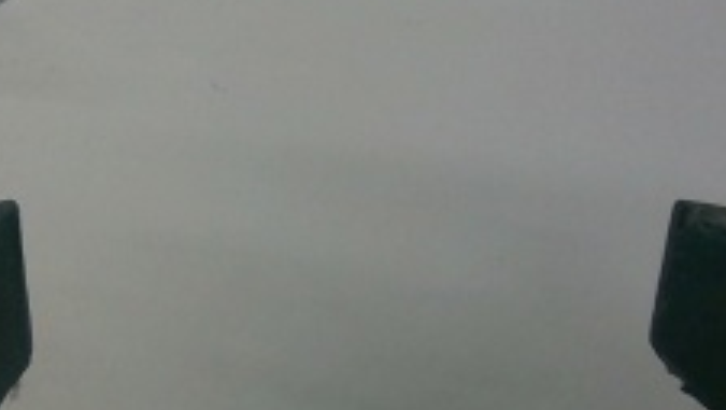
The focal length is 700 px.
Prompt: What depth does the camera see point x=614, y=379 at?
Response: 5.6 in

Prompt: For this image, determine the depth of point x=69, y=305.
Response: 6.4 in

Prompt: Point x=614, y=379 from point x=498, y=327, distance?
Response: 0.9 in

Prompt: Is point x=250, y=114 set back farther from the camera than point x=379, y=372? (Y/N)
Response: Y

